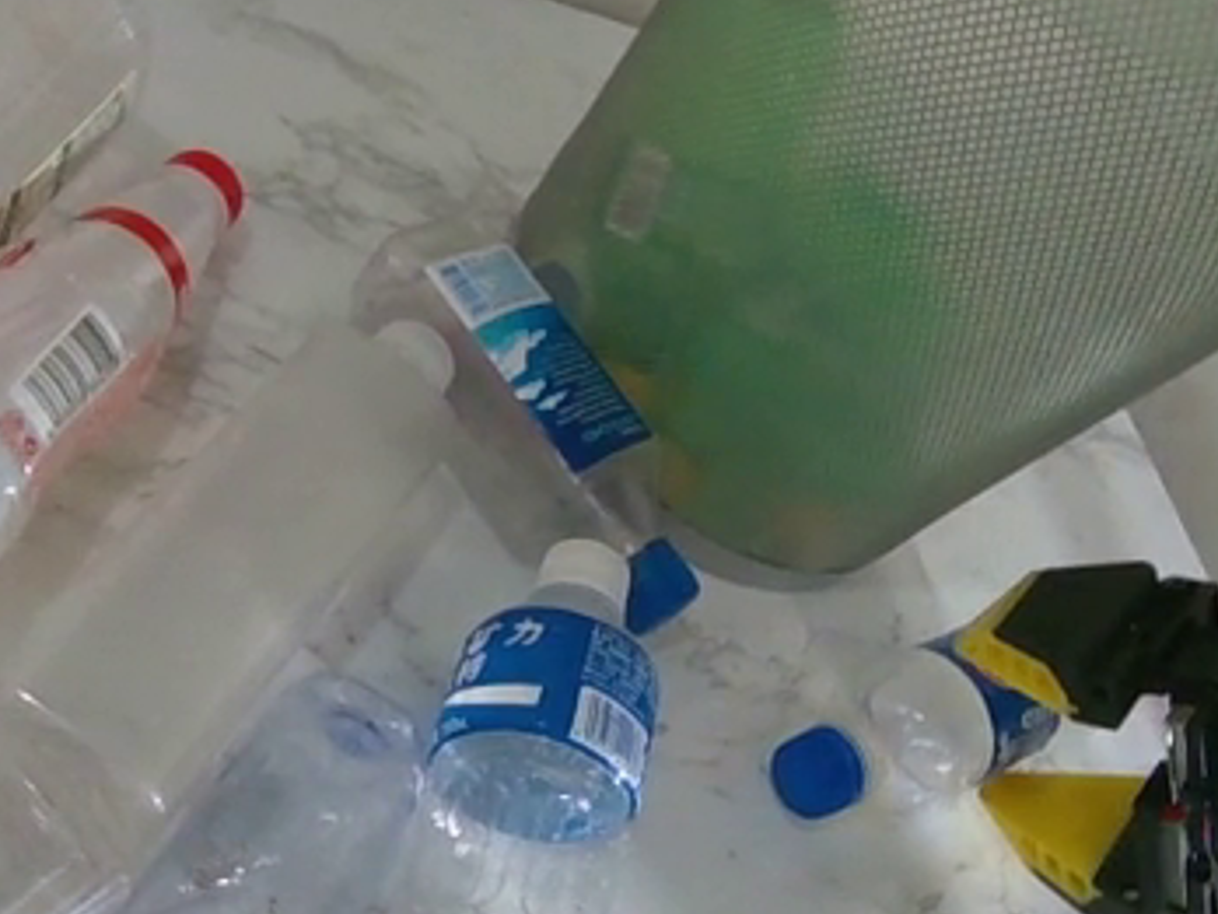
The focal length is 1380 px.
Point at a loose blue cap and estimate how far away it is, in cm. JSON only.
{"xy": [817, 768], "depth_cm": 48.2}
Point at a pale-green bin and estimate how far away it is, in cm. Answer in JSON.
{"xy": [985, 176], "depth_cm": 37.8}
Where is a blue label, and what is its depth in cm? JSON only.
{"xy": [1020, 726], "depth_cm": 50.6}
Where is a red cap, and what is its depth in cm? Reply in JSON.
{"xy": [215, 180], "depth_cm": 46.2}
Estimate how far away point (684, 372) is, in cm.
47.4
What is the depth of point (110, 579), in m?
0.35
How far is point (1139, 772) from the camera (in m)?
0.62
